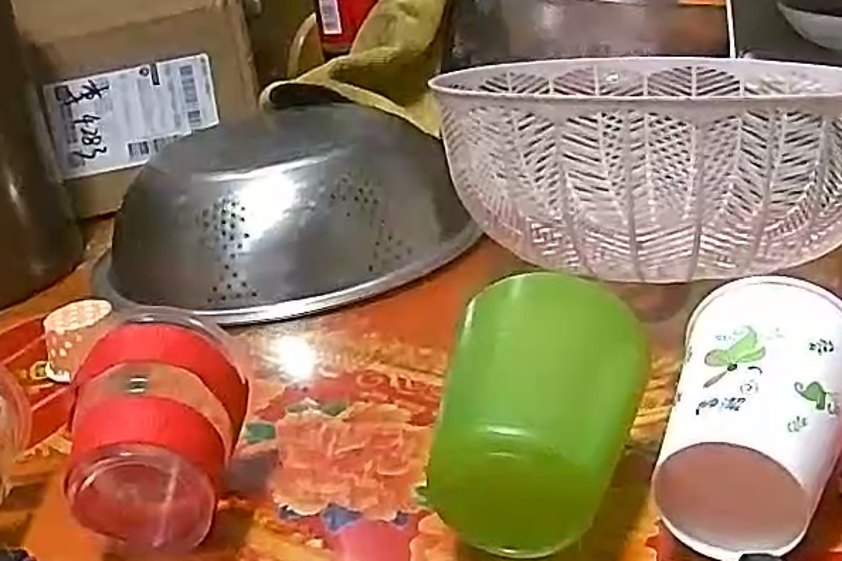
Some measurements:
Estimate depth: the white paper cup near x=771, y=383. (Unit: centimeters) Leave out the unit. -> 31.5
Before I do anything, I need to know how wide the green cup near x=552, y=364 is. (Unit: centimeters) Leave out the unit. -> 6.3
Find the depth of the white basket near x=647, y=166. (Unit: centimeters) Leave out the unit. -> 43.6
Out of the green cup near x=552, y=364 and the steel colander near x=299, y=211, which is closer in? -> green cup
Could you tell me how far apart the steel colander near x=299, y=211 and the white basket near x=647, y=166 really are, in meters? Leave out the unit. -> 0.220
